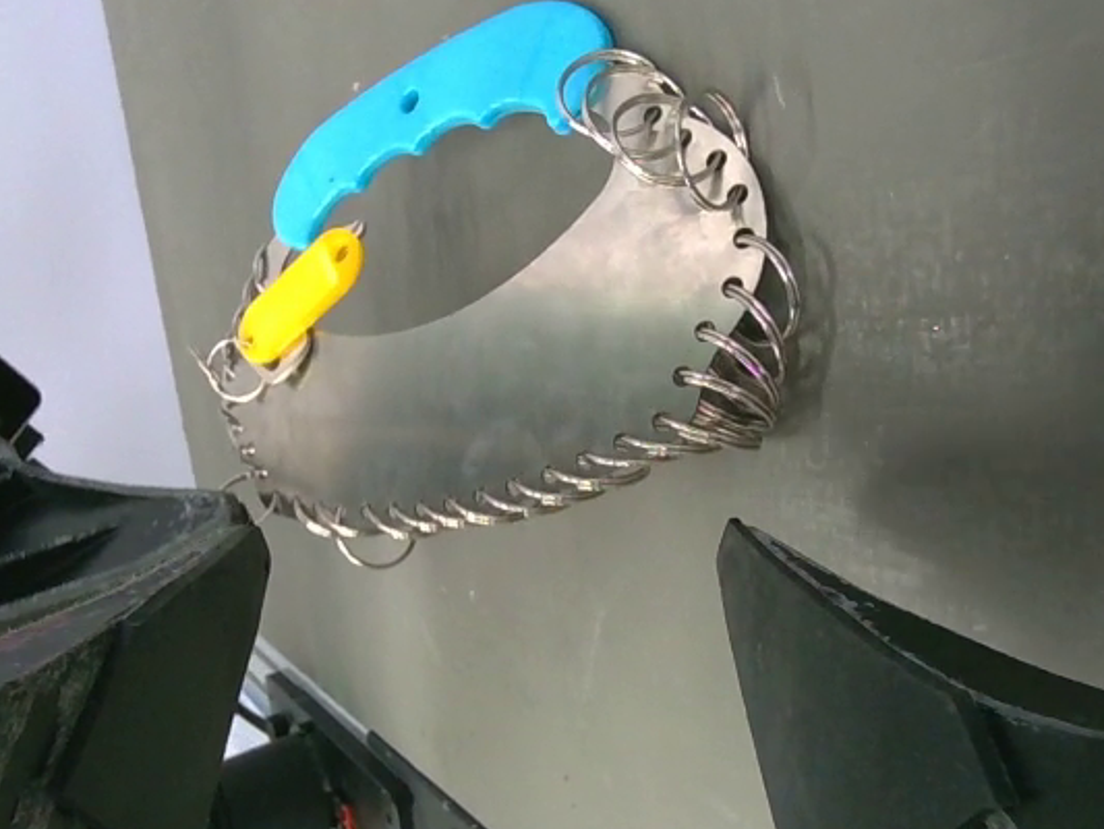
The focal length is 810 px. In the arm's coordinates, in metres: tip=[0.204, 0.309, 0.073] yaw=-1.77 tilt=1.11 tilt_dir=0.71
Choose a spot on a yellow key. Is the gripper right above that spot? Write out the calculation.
Yellow key: at (313, 284)
Where the gripper would land: (722, 484)
Offset right in the image ≈ -0.101 m
Offset up in the image ≈ 0.037 m
Image right, in the arm's axes = (cos(yaw), sin(yaw)) = (cos(-1.77), sin(-1.77)) = (-0.198, -0.980)
Image up, in the arm's axes = (-sin(yaw), cos(yaw)) = (0.980, -0.198)
Move = offset right × image right + offset up × image up = -0.101 × (-0.198, -0.980) + 0.037 × (0.980, -0.198) = (0.056, 0.092) m
Goal = tip + move = (0.204, 0.309) + (0.056, 0.092) = (0.260, 0.401) m
Distance to move = √(0.056² + 0.092²) = 0.108 m
Lined up (within 0.02 m)? 0.108 ≥ 0.02, so no
